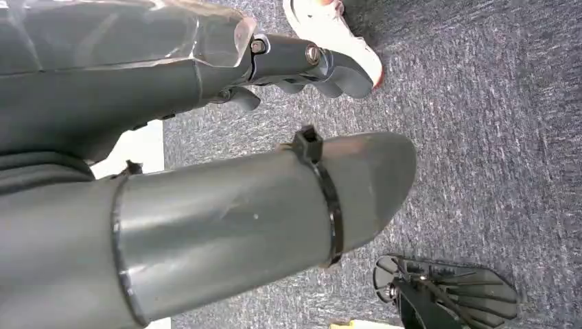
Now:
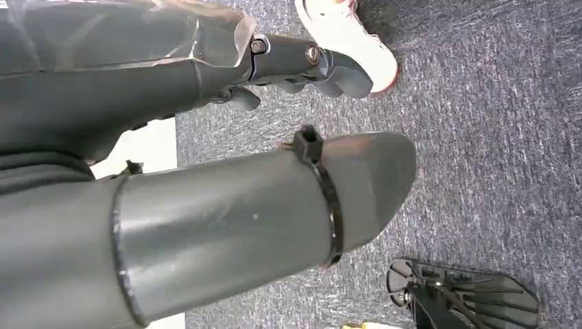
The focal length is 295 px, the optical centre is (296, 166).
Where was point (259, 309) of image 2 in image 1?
[246, 311]
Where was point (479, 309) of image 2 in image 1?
[462, 302]
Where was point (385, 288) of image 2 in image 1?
[371, 285]
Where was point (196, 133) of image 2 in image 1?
[184, 135]
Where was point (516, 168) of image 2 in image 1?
[495, 164]
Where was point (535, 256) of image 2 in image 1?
[514, 249]
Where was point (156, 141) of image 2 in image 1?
[143, 142]
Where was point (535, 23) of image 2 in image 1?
[510, 28]
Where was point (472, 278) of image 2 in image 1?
[455, 272]
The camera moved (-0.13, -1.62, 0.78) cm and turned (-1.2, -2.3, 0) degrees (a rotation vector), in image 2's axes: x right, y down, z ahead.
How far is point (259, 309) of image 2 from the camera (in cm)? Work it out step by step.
Same point in image 1: (246, 311)
Lens distortion: small
With the camera's turn undone = (246, 311) rotated by (1.2, 2.3, 0) degrees = (259, 303)
Disparity in y = 303 − 309 = -6 px, too small to triangulate
Depth ≈ 84.4 cm
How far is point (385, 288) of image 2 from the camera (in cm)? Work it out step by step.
Same point in image 1: (371, 285)
Lens distortion: small
With the camera's turn undone = (371, 285) rotated by (1.2, 2.3, 0) degrees = (383, 279)
Disparity in y = 279 − 288 = -9 px, too small to triangulate
Depth ≈ 61.7 cm
